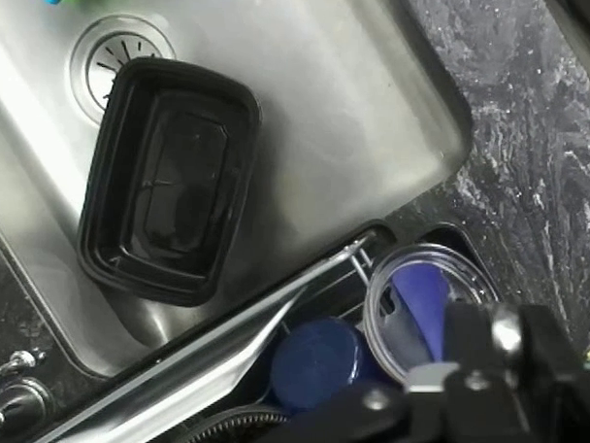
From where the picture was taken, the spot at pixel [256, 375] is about 43.4 centimeters away.
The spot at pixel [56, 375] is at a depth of 64.7 centimeters.
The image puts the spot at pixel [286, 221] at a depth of 74.2 centimeters.
